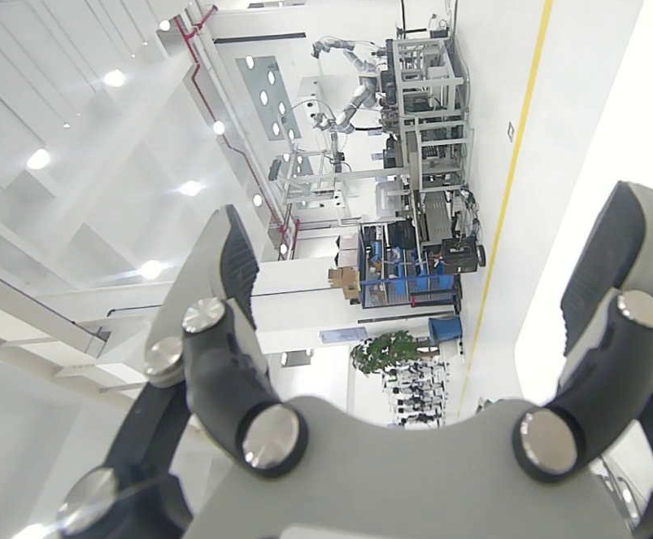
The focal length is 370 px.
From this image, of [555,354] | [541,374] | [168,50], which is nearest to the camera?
[555,354]

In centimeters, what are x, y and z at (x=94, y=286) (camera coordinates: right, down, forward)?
(-274.9, 7.8, 549.1)

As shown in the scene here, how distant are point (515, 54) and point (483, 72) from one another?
36.23 inches

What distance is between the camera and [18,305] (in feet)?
14.580

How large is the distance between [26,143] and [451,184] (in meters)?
4.378

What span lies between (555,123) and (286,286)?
550.7 cm

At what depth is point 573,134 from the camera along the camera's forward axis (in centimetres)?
153.0

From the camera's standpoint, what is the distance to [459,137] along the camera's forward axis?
394.0cm

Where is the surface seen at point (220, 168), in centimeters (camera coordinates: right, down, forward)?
(-184.1, -187.3, 687.1)

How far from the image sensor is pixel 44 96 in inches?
153.76

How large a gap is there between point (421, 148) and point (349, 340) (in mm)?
3650

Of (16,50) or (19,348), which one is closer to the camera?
(16,50)

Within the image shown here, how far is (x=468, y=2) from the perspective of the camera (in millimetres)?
3047

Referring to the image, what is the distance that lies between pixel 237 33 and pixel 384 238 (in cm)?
452.7

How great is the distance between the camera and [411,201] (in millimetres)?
4493

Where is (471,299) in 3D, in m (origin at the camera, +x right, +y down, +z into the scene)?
(2.009, 0.414, 4.922)

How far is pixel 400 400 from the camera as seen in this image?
24.558 feet

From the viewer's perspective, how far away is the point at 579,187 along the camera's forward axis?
0.386 metres

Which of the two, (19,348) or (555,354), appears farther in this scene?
(19,348)

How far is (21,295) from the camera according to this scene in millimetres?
4436

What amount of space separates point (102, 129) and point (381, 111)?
348.9 centimetres

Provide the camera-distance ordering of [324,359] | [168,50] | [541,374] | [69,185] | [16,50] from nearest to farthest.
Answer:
[541,374] → [16,50] → [69,185] → [168,50] → [324,359]
